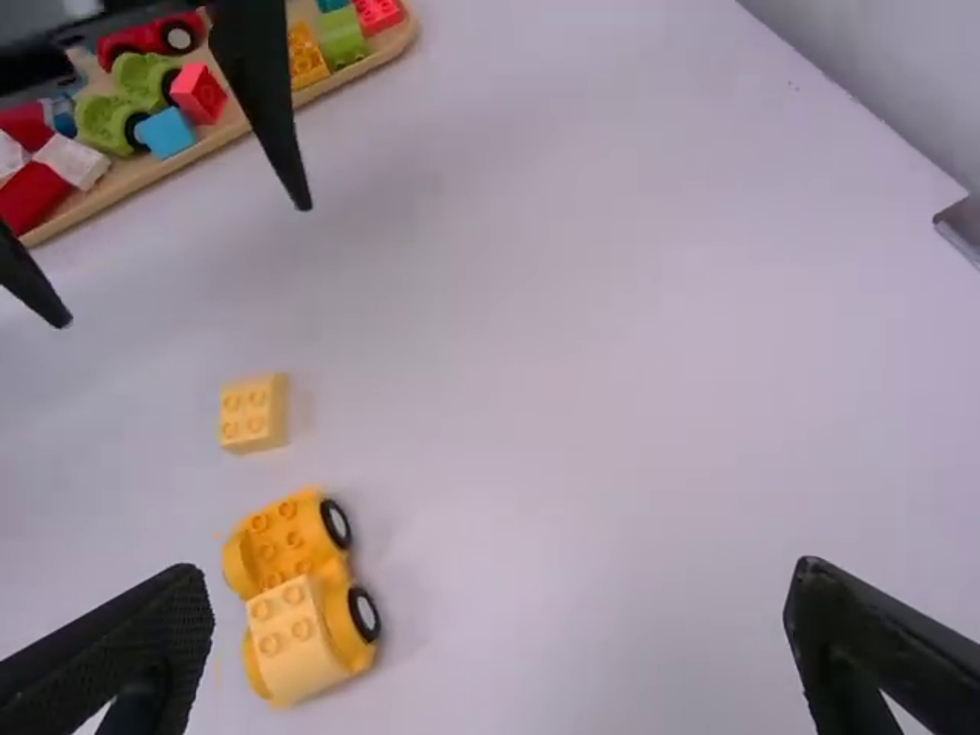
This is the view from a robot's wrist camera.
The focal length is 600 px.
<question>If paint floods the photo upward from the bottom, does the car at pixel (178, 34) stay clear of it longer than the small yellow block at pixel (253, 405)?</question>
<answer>yes</answer>
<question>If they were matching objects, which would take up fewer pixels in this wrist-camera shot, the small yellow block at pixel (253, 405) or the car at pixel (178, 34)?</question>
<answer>the car</answer>
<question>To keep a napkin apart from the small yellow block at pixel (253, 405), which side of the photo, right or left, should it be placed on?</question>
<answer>right</answer>
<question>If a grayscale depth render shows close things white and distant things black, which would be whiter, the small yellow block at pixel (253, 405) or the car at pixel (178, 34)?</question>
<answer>the small yellow block</answer>
